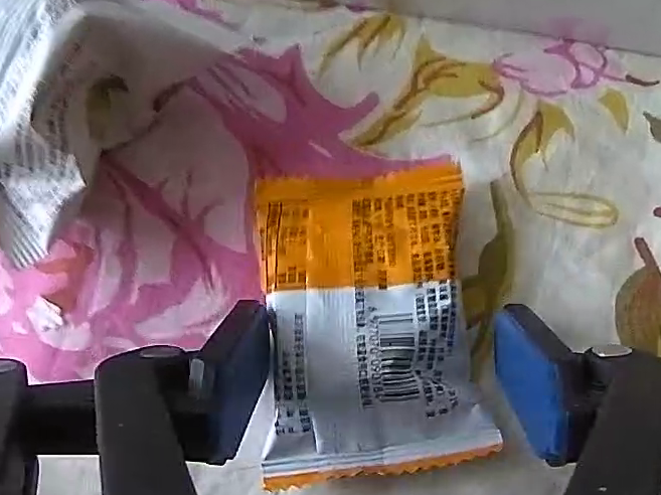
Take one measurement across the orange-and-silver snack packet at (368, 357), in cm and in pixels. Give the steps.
True size ≈ 5.9 cm
Edge pixels: (345, 180), (384, 473)
Size in the image = √((384 - 345)² + (473 - 180)²) = 296 px
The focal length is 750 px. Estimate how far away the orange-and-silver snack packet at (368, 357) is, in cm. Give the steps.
Depth = focal length · true size / size in the image = 750 · 5.9 / 296 = 14.9 cm
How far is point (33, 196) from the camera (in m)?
0.174
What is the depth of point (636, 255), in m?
0.175
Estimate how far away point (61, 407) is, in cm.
8.4
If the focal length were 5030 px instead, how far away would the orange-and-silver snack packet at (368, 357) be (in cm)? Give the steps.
Depth = focal length · true size / size in the image = 5030 · 5.9 / 296 = 100.3 cm
